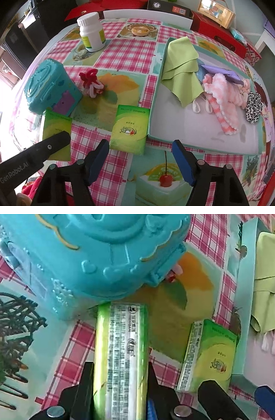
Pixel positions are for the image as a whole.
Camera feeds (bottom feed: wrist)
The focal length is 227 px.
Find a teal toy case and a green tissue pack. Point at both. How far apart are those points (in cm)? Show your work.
Teal toy case: pixel (87, 216), depth ≈ 7.1 cm
Green tissue pack: pixel (120, 353), depth ≈ 9.1 cm
Offset across the image ≈ 5.0 cm
Depth offset = 9.1 - 7.1 = 2.0 cm
Distance = √(offset across the image² + depth offset²) = √(5.0² + 2.0²) = 5.4 cm
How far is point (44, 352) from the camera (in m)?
0.140
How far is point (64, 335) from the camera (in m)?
0.148
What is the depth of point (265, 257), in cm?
23.5
